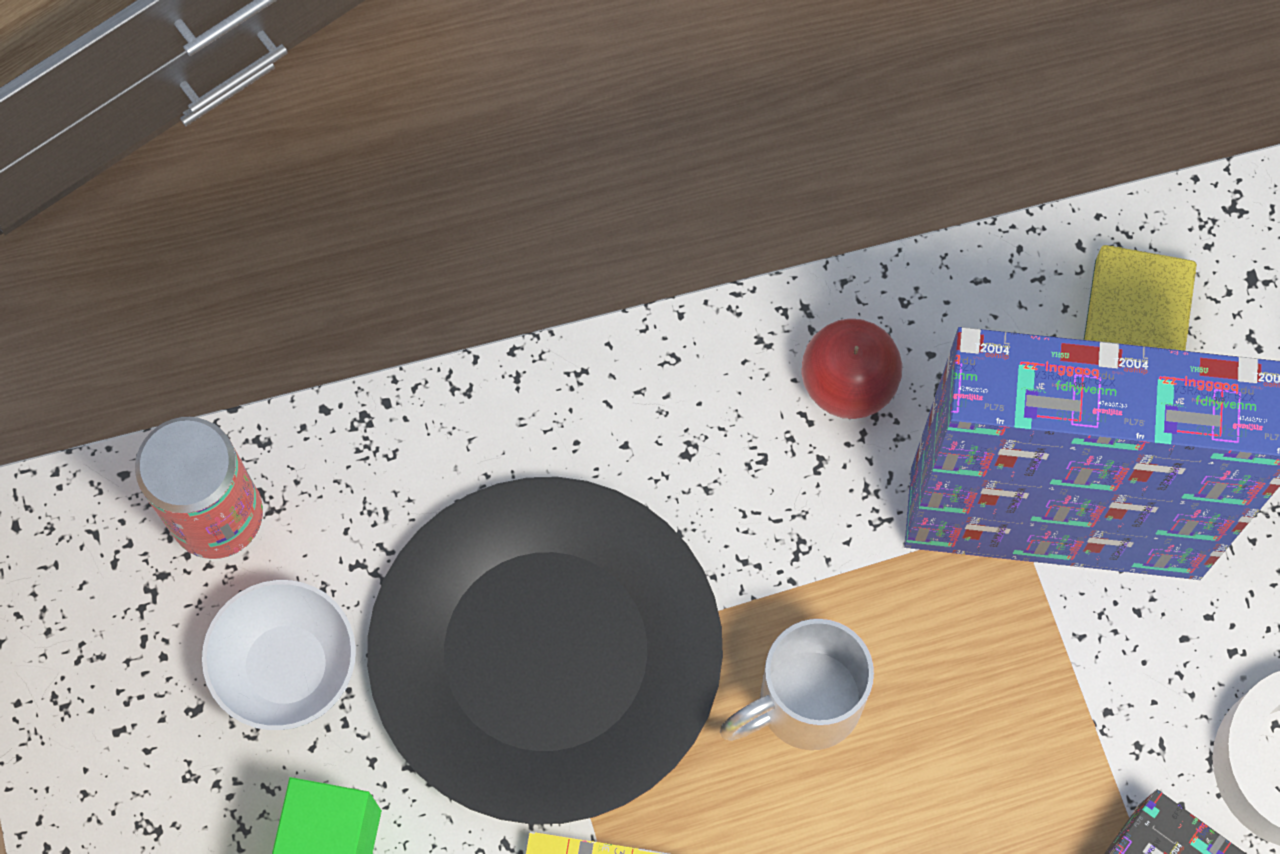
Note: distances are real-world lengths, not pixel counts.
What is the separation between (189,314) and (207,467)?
3.486ft

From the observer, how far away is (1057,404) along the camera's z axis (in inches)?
54.91

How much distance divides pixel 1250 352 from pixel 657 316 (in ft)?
1.394

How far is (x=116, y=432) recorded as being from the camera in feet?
8.336

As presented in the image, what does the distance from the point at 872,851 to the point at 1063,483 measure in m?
0.293

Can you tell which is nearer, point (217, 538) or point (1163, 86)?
point (217, 538)

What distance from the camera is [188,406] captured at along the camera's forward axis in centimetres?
254.9

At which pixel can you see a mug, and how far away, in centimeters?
(809,686), 162.2 centimeters

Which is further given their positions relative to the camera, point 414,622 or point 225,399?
point 225,399

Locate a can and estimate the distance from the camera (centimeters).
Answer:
(199, 487), 154.7 centimeters

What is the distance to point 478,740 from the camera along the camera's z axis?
5.281 feet

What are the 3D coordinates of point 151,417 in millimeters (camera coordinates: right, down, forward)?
(-523, -10, 2546)

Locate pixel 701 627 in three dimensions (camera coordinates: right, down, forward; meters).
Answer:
(0.042, 0.137, 1.626)

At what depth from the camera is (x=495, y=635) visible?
163.5cm

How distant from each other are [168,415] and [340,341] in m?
0.199

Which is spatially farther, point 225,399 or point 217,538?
point 225,399

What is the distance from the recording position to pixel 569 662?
1.629 meters

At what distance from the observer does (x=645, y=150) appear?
2.641 m

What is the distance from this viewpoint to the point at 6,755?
1616 millimetres
